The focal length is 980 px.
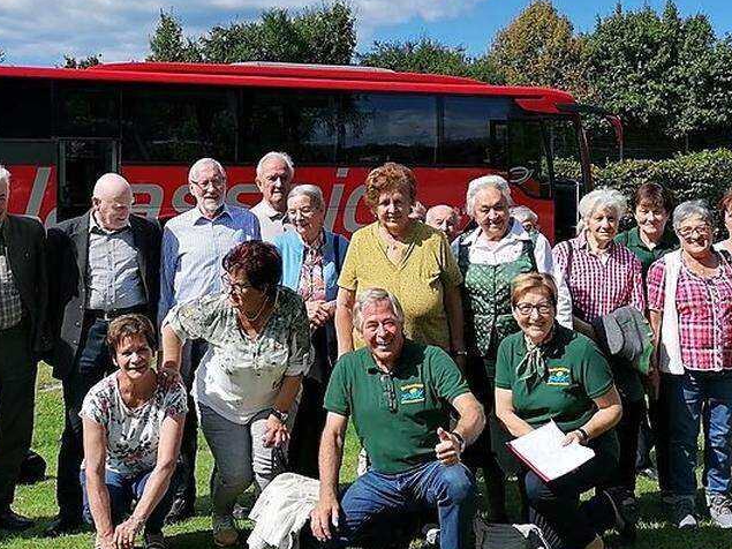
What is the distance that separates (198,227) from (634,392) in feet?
7.62

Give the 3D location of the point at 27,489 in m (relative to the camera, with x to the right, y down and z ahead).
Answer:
(-2.10, 1.33, 6.00)

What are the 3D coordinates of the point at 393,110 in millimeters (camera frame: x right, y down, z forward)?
(432, -2580, 15399)

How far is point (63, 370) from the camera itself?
15.6 ft

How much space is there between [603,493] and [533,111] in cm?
1192

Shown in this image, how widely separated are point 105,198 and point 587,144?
1267 cm

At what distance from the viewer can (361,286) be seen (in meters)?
4.52

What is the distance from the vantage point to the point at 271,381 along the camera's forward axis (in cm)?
445

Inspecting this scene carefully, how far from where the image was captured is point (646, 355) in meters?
4.62

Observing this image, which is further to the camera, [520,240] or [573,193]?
[573,193]

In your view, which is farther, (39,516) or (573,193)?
(573,193)

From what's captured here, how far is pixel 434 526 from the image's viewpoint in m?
4.54

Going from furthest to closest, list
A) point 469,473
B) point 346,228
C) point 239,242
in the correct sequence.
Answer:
point 346,228, point 239,242, point 469,473

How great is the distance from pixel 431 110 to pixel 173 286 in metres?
11.2

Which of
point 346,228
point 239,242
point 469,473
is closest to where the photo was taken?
point 469,473

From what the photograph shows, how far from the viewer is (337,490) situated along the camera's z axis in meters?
4.15

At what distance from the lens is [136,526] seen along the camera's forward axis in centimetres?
409

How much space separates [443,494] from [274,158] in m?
2.09

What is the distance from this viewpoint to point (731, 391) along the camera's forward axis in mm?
4907

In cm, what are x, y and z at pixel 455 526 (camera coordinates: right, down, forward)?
(36, 101, 393)

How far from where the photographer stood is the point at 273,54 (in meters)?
38.0

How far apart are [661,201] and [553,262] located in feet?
3.07

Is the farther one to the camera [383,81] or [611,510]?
[383,81]
